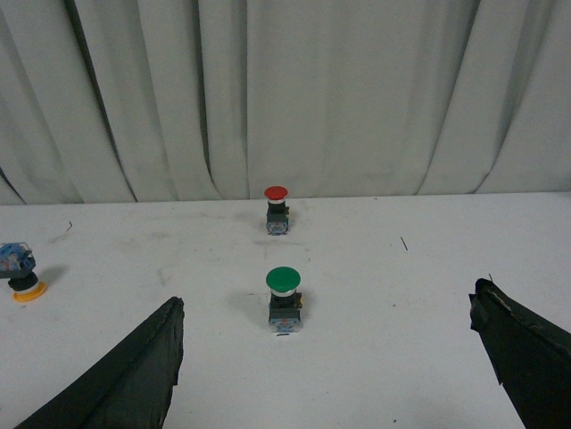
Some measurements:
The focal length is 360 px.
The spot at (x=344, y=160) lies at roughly 25.8 inches from the camera.
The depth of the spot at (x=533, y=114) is 23.4 inches.
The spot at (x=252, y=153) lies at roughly 25.3 inches from the camera.
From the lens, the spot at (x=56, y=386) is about 14.7 inches away.
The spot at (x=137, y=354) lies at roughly 3.0 inches from the camera.
